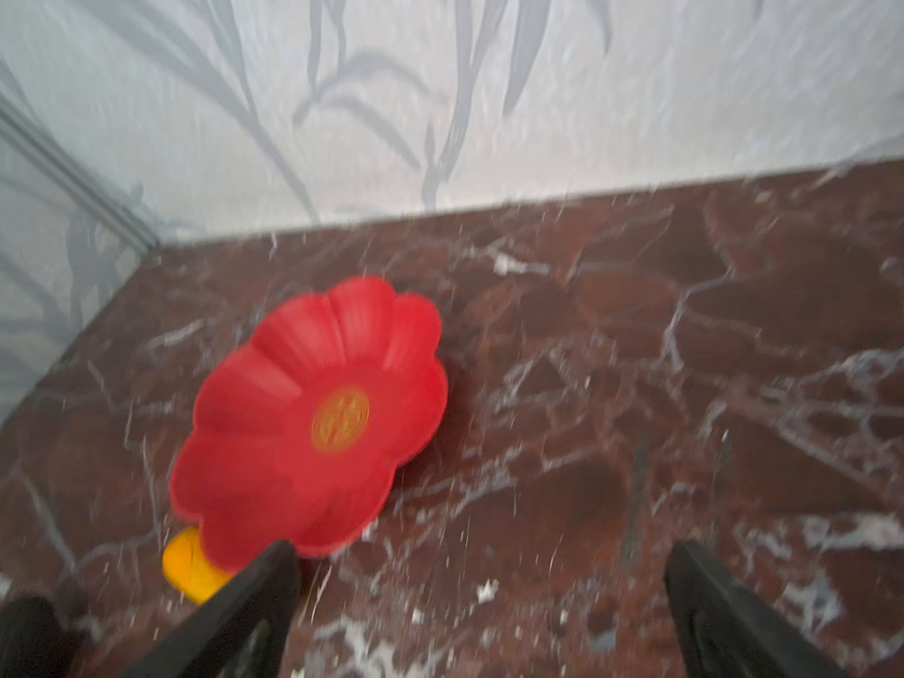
Prompt: I need to know whether the red flower-shaped fruit bowl near <321, 406> is less than 79 cm from the hand's fingertips. Return a boolean.
Response: True

